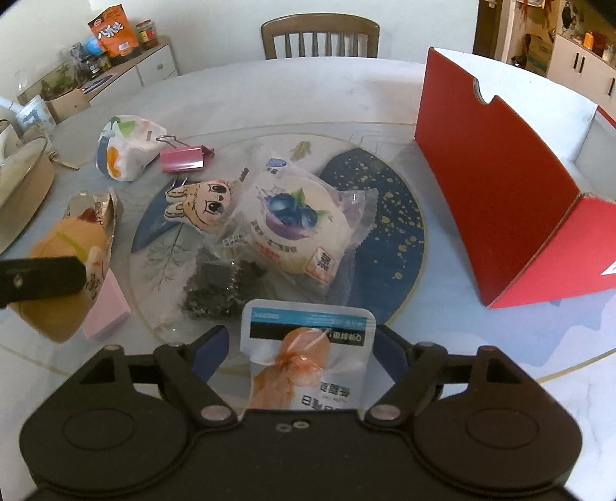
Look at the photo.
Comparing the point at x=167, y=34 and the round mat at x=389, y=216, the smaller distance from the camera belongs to the round mat at x=389, y=216.
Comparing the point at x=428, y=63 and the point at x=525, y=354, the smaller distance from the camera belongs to the point at x=525, y=354.
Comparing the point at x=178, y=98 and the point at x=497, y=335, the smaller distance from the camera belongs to the point at x=497, y=335.
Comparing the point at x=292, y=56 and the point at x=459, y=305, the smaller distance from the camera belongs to the point at x=459, y=305.
